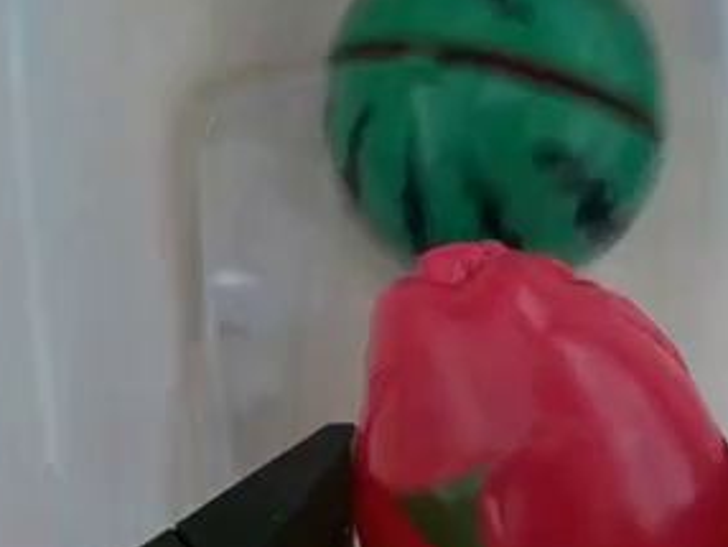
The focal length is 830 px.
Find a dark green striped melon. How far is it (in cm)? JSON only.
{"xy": [492, 100], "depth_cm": 12.3}
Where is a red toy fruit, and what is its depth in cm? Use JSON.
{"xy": [551, 499], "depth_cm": 8.5}
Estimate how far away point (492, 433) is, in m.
0.088
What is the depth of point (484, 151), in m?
0.125
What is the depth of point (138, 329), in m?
0.171
